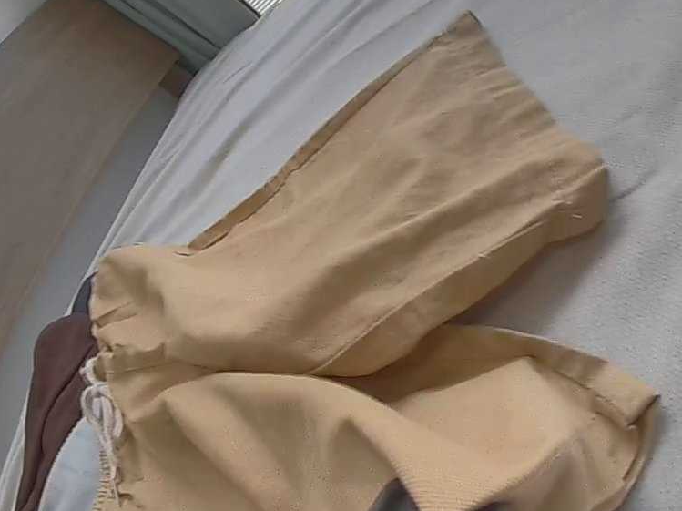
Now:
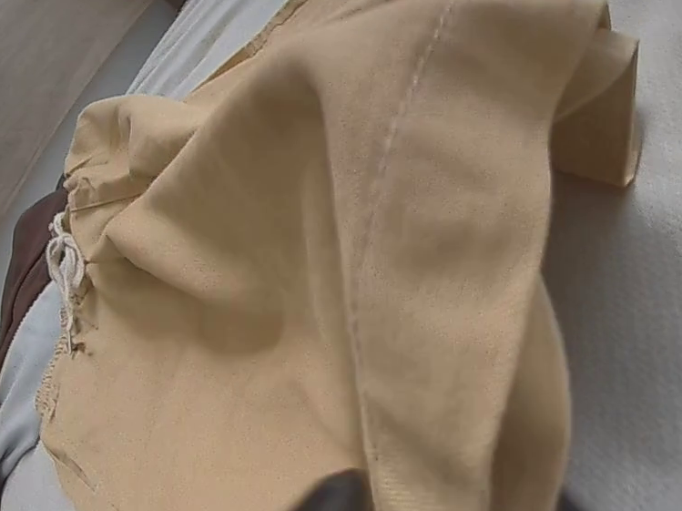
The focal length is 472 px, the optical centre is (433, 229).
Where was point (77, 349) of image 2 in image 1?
[124, 498]
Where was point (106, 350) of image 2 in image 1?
[158, 507]
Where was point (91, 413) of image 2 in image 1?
out of view
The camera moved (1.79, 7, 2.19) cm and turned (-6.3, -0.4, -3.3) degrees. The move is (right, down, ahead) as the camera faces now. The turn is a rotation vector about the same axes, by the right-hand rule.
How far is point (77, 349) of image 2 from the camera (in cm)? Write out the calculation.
Same point in image 1: (124, 498)
Lens distortion: too large to triangulate
Depth by eye ≈ 30.3 cm
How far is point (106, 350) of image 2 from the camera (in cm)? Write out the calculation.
Same point in image 1: (158, 507)
Lens distortion: too large to triangulate
Depth by eye ≈ 27.7 cm
